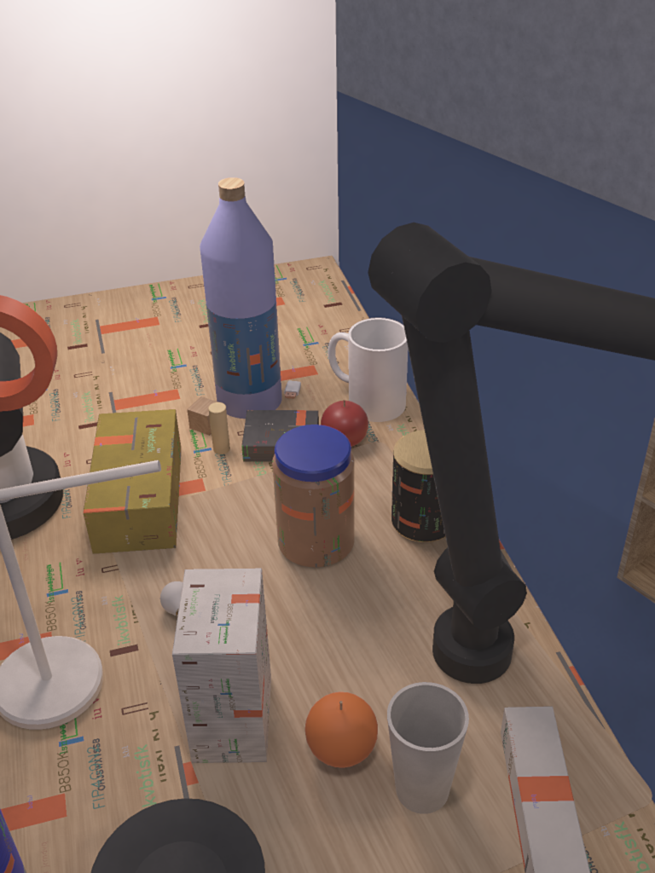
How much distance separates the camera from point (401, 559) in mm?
1111

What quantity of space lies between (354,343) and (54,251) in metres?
0.548

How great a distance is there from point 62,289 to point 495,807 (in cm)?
104.4

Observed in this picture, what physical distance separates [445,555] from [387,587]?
0.155 m

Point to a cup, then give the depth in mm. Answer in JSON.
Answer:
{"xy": [426, 727], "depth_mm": 876}

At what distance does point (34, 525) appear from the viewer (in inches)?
45.32

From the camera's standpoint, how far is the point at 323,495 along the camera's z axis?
1032 millimetres

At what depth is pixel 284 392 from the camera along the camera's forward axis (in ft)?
4.436

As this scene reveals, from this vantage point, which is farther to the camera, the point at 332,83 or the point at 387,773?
the point at 332,83

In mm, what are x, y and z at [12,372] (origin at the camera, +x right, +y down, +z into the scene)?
(-341, -70, 1084)

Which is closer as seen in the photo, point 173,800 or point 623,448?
point 173,800

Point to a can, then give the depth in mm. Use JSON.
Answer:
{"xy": [414, 491], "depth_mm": 1082}

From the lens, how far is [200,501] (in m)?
1.192

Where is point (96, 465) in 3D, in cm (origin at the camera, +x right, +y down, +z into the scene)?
(-26.5, 3.3, 114.8)

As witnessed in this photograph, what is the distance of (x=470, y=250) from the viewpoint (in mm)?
3591

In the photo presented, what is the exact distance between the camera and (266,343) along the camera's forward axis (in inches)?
49.46

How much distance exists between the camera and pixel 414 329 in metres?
0.706

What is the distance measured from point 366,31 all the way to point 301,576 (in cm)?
396.3

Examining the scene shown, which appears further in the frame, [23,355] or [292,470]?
[23,355]
